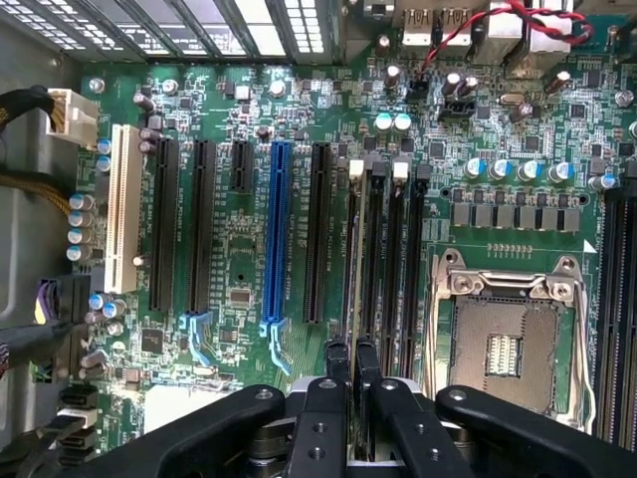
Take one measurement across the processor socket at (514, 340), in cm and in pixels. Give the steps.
Physical span ~ 7.5 cm
Opposite edges: (426, 335), (586, 344)
Span in the image = sqrt((586 - 426)**2 + (344 - 335)**2) = 160 px
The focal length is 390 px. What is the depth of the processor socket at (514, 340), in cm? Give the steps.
Distance = focal length * physical span / span in the image = 390 * 7.5 / 160 = 18.3 cm
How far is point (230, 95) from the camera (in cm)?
20.5
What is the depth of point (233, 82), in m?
0.205
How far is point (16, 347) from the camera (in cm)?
14.5
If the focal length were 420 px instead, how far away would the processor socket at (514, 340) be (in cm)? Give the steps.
Distance = focal length * physical span / span in the image = 420 * 7.5 / 160 = 19.7 cm
